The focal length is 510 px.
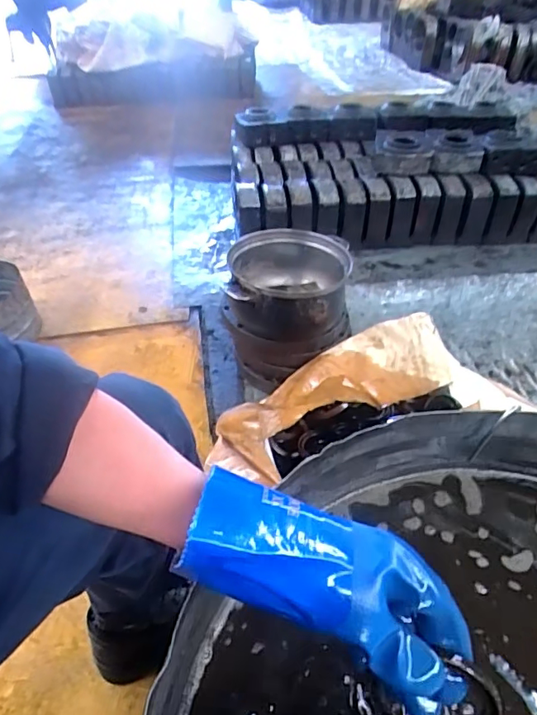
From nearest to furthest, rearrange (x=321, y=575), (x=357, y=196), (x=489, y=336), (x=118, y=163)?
(x=321, y=575) < (x=489, y=336) < (x=357, y=196) < (x=118, y=163)

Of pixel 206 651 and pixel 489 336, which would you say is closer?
pixel 206 651

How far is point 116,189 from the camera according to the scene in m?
1.880

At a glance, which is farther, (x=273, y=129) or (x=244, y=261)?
(x=273, y=129)

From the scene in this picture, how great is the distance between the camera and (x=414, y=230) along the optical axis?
144.9 centimetres

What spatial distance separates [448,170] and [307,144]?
0.514m

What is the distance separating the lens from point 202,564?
317 mm

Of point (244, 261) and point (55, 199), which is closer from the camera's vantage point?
point (244, 261)

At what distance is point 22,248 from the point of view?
5.318 feet

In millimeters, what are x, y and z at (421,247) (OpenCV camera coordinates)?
(445, -320, 1471)

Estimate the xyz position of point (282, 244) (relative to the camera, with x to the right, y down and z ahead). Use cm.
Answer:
(2.7, -22.5, 101.0)

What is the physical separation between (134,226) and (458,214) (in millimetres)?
1012

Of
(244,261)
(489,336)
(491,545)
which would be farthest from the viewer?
(489,336)

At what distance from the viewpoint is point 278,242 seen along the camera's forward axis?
100.6cm

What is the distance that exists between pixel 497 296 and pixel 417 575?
3.416 feet

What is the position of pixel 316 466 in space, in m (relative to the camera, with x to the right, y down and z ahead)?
(0.045, 0.102, 0.475)

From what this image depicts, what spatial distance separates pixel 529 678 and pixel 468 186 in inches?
49.11

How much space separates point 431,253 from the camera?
1.458 meters

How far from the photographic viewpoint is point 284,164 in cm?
158.0

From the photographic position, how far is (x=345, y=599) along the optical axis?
332 mm

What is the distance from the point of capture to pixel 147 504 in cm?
34.9

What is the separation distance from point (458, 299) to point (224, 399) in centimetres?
62.6

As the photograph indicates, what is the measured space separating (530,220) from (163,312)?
3.471ft
